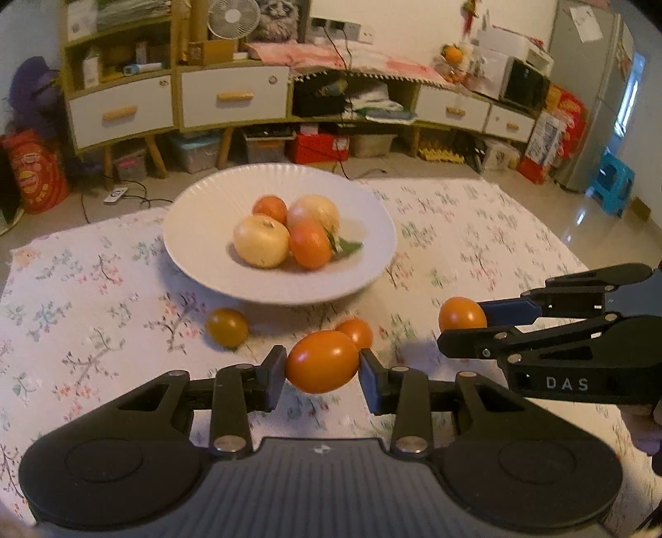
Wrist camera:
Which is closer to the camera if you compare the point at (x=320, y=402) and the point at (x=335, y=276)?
The point at (x=320, y=402).

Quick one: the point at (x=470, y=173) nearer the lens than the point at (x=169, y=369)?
No.

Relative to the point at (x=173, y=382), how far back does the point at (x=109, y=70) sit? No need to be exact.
56 cm.

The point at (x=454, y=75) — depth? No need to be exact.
118 cm.

